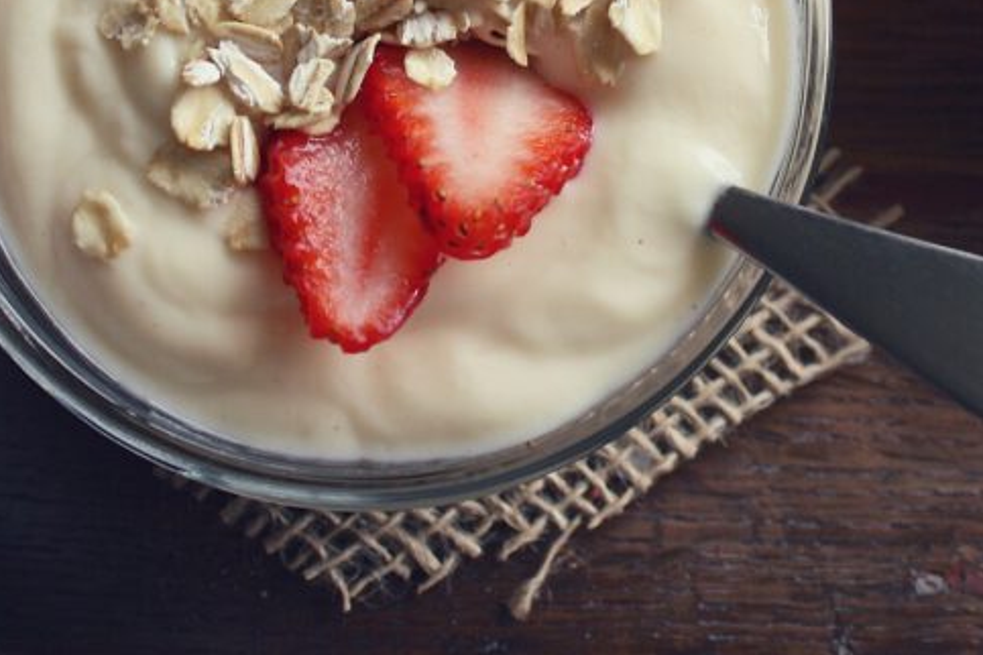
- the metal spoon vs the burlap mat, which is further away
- The burlap mat.
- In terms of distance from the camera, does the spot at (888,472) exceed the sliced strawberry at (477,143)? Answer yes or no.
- Yes.
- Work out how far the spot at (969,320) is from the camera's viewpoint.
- 0.324 m.
